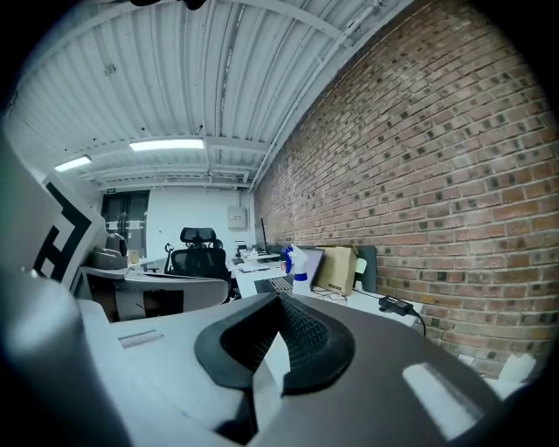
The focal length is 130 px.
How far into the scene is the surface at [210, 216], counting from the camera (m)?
The depth is 3.16 m.

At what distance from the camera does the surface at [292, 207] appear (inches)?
Estimated at 62 in.

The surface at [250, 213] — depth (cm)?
The camera is 354 cm from the surface at [250, 213].

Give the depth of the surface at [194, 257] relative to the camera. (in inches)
Its depth is about 41 in.

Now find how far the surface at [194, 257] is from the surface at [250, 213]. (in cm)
Somewhere around 257 cm.

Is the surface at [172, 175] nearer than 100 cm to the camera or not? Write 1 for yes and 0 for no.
0

